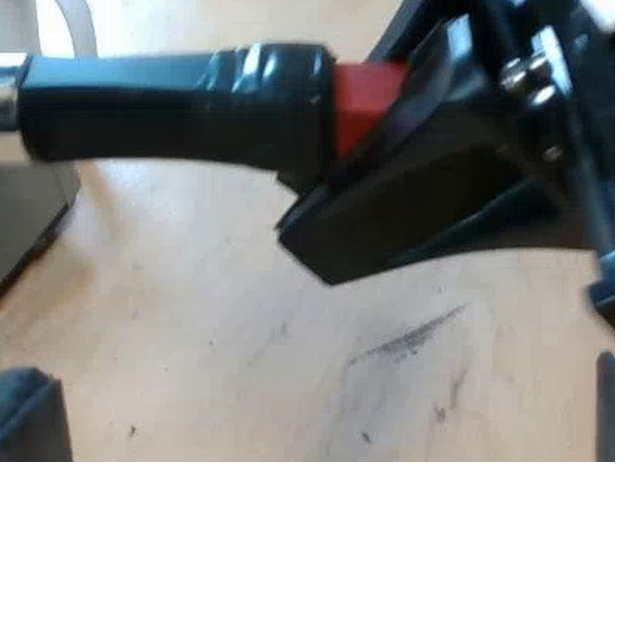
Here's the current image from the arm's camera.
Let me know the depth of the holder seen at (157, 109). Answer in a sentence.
Judging by eye, the holder seen at (157, 109) is 0.211 m from the camera.
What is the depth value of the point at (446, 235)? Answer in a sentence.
From where the picture was taken, the point at (446, 235) is about 0.211 m away.
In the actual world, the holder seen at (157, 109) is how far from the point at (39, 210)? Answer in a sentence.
The point at (39, 210) lies at a distance from the holder seen at (157, 109) of about 0.192 m.
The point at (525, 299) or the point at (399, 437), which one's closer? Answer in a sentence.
Comparing the point at (399, 437) and the point at (525, 299), the smaller distance from the camera belongs to the point at (399, 437).
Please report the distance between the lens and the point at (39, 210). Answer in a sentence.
Judging by eye, the point at (39, 210) is 0.386 m from the camera.
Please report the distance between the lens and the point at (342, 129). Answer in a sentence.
The photo places the point at (342, 129) at a depth of 0.207 m.
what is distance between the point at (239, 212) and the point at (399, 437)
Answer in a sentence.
From the point at (239, 212) to the point at (399, 437) it is 0.138 m.
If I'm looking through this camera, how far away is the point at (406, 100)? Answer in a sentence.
Looking through the camera, the point at (406, 100) is about 0.196 m away.
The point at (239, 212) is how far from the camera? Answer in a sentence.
The z-distance from the camera to the point at (239, 212) is 0.437 m.
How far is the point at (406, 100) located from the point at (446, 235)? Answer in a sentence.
The actual distance between the point at (406, 100) and the point at (446, 235) is close to 0.034 m.
